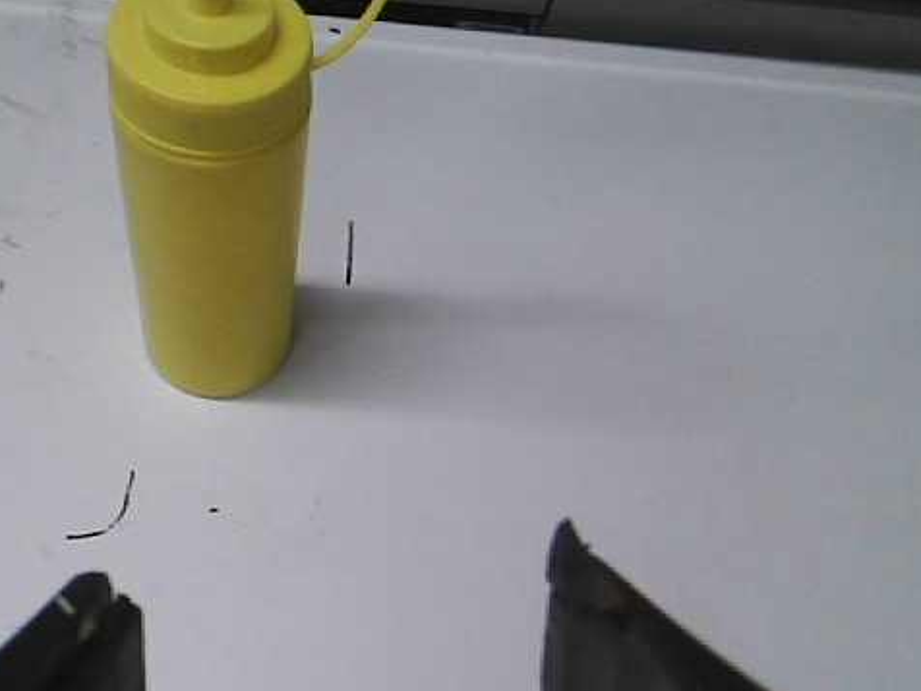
Which half of the photo should I crop off to keep the yellow bottle at pixel 206,39, left or right?
Options: right | left
=> right
If this photo were rotated a quarter turn clockwise, which part would the yellow bottle at pixel 206,39 end up in, top or bottom?
Options: top | bottom
=> top
